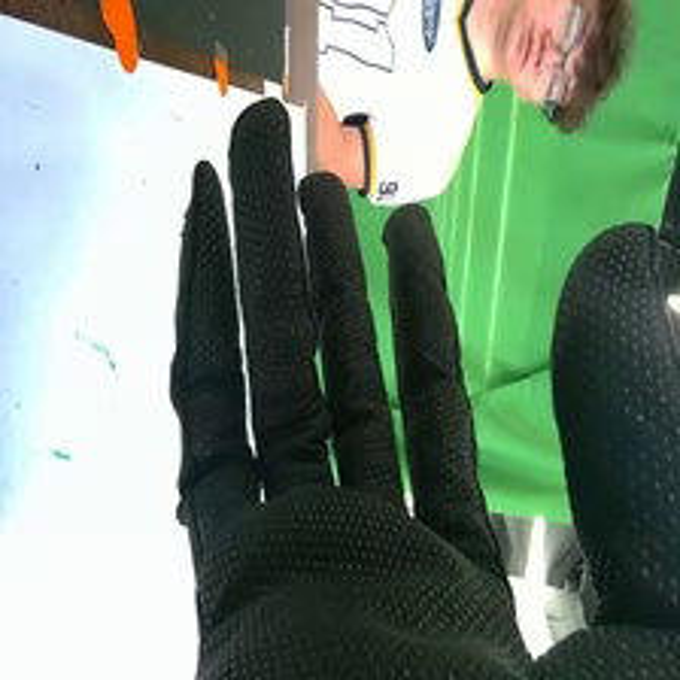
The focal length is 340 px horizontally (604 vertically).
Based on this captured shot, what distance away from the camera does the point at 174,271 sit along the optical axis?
193mm

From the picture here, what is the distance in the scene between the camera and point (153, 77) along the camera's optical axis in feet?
0.551

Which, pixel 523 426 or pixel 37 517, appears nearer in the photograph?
pixel 37 517

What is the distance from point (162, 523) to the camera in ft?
0.636

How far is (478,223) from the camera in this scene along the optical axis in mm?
1421

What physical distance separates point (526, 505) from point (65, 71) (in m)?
1.825

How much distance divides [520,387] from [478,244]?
409 millimetres

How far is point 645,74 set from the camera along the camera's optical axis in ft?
3.977

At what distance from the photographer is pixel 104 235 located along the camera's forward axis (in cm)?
14.8

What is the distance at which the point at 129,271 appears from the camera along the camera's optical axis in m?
0.162

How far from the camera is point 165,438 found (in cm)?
19.3

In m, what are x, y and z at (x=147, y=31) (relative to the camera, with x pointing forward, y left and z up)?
(0.161, 0.093, 0.082)

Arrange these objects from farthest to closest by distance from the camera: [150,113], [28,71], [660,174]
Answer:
1. [660,174]
2. [150,113]
3. [28,71]

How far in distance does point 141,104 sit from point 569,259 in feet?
5.164

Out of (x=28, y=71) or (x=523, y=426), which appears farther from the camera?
(x=523, y=426)

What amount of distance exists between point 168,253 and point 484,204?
1.415m

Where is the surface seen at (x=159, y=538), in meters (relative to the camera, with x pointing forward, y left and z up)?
(0.193, 0.104, -0.064)

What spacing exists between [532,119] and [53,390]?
1521mm

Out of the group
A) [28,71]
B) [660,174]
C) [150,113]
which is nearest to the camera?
[28,71]

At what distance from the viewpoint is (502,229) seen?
4.613 feet

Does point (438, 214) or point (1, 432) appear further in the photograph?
point (438, 214)

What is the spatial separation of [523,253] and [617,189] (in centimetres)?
34.4

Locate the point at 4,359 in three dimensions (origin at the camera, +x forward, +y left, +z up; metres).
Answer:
(0.115, 0.114, -0.004)
